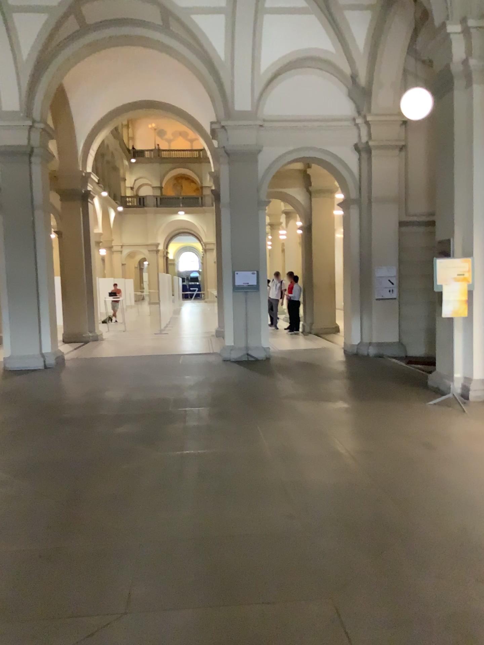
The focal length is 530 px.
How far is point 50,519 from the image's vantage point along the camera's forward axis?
3652 millimetres

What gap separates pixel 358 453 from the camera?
4809mm

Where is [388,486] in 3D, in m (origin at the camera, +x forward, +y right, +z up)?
(4.05, 1.12, -1.29)

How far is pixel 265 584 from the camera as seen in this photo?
2.81m

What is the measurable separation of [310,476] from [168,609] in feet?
6.37

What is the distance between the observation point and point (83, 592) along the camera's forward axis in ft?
9.13

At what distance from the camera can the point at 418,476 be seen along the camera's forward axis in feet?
13.9

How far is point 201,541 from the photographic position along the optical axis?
3.28 meters

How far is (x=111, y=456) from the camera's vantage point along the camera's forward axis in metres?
4.88

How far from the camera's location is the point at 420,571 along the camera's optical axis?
2.88 meters

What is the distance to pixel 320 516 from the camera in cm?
358

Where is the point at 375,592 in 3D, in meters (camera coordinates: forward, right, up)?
(2.71, 0.68, -1.41)

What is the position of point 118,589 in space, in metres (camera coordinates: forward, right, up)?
(2.79, -0.64, -1.43)

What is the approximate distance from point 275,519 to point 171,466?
1344 millimetres
